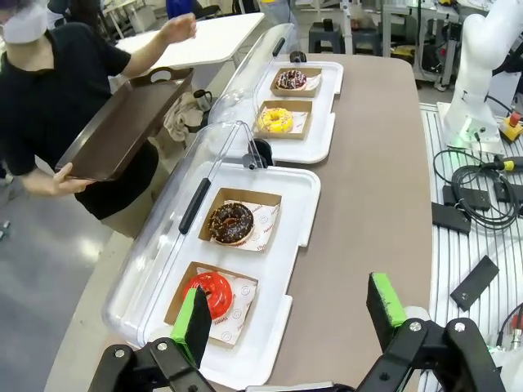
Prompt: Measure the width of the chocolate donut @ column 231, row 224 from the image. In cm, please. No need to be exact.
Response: 9

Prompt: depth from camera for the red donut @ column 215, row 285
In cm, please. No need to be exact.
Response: 51

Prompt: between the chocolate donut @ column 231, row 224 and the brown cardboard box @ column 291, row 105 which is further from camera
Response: brown cardboard box

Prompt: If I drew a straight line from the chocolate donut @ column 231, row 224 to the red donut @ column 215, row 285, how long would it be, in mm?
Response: 132

